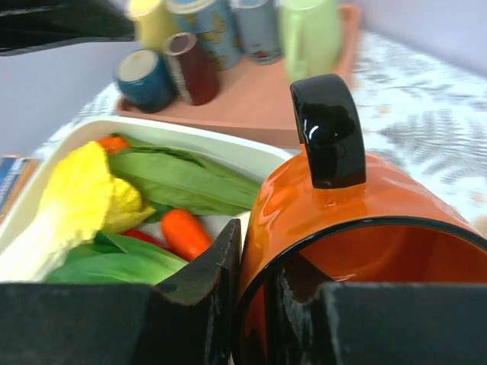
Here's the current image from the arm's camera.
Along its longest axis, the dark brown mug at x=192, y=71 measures 9.9 centimeters.
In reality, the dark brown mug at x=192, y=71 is 5.7 centimeters wide.
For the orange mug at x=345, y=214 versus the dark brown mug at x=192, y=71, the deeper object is the dark brown mug.
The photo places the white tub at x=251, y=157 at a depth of 37.7 centimeters.
